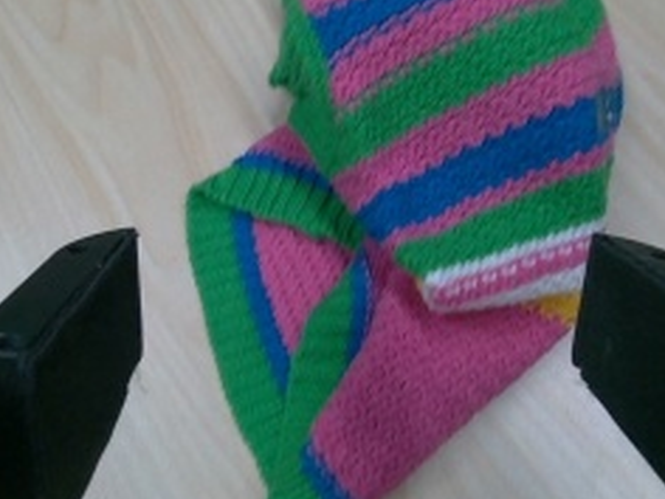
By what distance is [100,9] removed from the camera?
0.827 ft

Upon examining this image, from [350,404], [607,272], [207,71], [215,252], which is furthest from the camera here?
[207,71]

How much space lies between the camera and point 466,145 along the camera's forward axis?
0.182m

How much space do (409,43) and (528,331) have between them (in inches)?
3.63

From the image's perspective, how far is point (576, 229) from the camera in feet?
0.584

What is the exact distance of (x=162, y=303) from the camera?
21.1cm

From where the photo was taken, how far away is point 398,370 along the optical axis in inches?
6.90

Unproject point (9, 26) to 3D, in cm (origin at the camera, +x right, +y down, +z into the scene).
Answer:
(-13.9, -9.6, 25.1)

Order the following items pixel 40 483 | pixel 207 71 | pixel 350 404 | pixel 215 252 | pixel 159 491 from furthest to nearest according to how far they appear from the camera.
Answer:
pixel 207 71, pixel 215 252, pixel 159 491, pixel 350 404, pixel 40 483

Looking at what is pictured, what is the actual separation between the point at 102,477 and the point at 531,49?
183 millimetres

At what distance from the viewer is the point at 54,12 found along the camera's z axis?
25.2 centimetres

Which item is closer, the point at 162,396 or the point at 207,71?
the point at 162,396

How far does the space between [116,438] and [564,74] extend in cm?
17.6

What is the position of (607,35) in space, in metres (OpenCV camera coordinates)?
(0.085, -0.067, 0.191)

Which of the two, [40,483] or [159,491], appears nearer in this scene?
[40,483]

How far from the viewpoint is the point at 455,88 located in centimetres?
17.8

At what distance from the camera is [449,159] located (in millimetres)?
183

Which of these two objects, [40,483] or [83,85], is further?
[83,85]

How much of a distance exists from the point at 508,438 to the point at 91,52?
0.214m

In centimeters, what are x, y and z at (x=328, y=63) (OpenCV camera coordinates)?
(-0.1, -5.4, 17.7)

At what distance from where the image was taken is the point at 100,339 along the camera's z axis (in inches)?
3.06

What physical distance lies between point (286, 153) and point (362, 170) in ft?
0.145

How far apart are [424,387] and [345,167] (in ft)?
0.223
